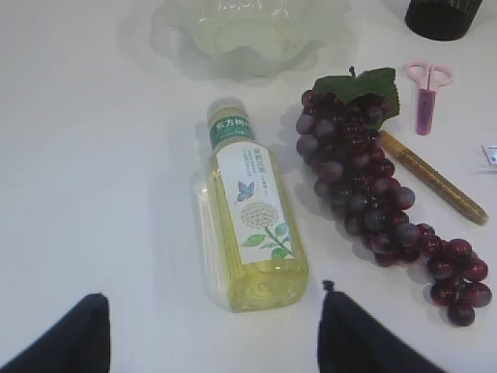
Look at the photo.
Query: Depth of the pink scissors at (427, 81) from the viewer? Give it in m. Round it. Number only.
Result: 0.55
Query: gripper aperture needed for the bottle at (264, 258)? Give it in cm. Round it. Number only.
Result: 6
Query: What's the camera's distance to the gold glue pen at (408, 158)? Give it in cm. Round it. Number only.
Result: 47
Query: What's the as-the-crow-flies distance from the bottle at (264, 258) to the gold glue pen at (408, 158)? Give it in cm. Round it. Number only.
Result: 22
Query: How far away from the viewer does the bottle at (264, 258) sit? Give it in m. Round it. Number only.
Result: 0.34
